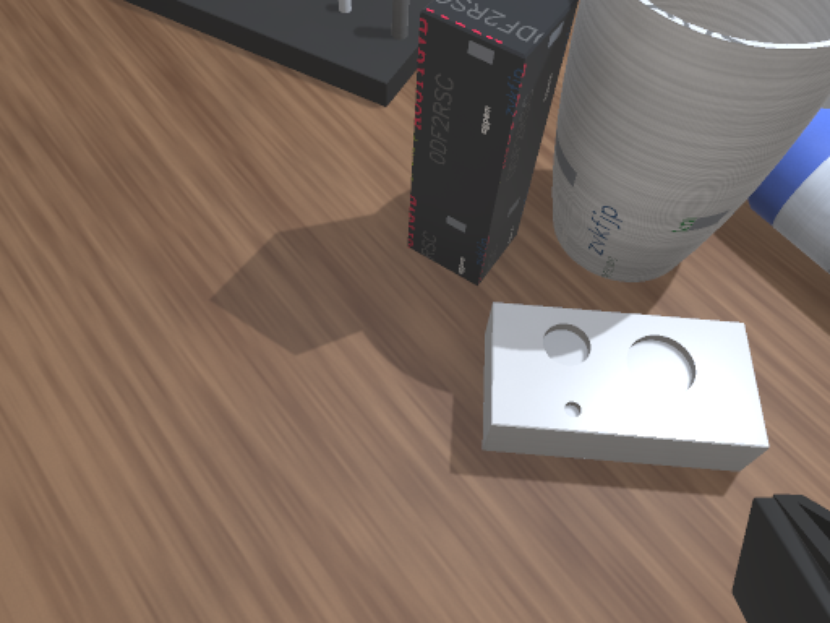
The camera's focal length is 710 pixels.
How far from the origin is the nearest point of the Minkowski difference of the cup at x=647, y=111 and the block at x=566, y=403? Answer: 2.7 cm
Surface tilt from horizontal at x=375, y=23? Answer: 0°
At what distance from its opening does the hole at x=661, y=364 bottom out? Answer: 0.4 cm
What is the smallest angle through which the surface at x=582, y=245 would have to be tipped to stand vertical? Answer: 12°
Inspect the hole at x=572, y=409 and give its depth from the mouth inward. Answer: 0.3 cm
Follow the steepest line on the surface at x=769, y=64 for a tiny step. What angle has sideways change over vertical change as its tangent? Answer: 0°
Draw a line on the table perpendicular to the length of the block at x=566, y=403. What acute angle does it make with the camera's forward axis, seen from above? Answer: 4°
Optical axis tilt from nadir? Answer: 32°
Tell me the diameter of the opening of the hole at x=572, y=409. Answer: 0.6 cm
